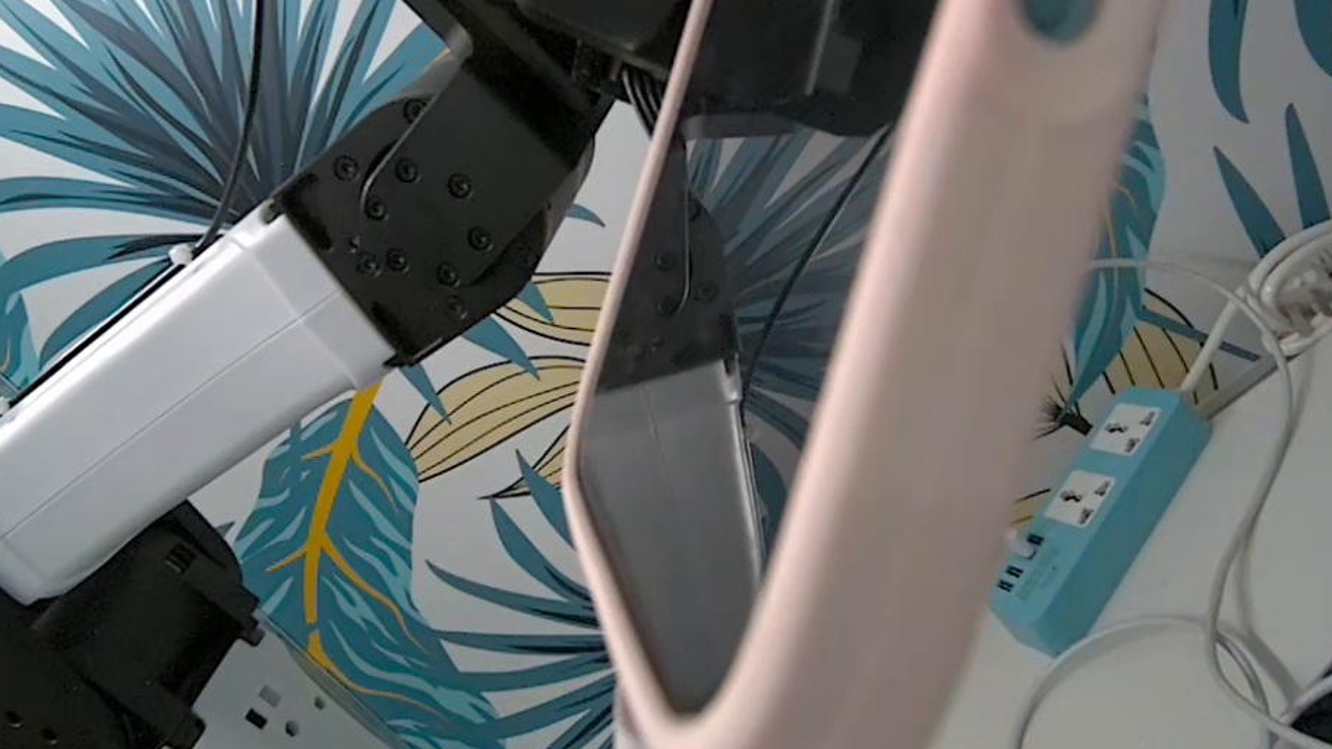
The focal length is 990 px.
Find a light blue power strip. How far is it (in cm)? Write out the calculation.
Pixel: (1104, 505)
Endpoints: (1018, 637), (1179, 396)
Size in pixels = √((1179 - 1018)² + (637 - 396)²) = 290 px
True size ≈ 16.1 cm
Distance from the camera = focal length · true size / size in pixels = 990 · 16.1 / 290 = 55.0 cm
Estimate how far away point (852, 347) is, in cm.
4.8
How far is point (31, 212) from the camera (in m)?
0.664
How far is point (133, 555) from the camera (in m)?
0.361
